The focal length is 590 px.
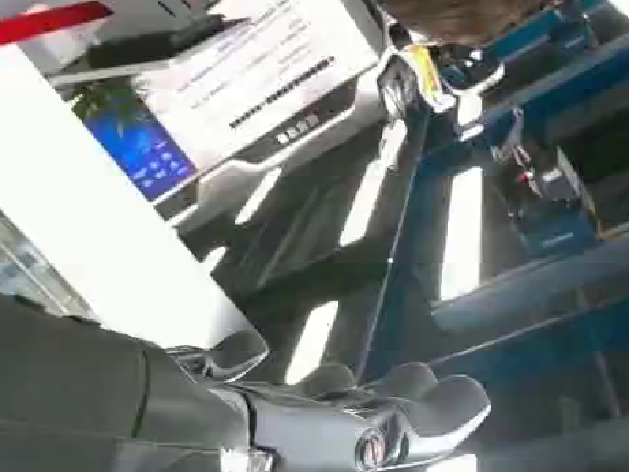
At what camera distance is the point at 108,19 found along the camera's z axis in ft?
4.285

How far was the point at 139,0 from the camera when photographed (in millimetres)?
1268

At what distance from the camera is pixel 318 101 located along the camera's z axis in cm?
632.5

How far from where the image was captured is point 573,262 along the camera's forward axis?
95.96 inches

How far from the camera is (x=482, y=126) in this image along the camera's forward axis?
350.6 centimetres

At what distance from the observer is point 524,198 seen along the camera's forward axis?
2.260m

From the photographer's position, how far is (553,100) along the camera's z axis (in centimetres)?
354.4
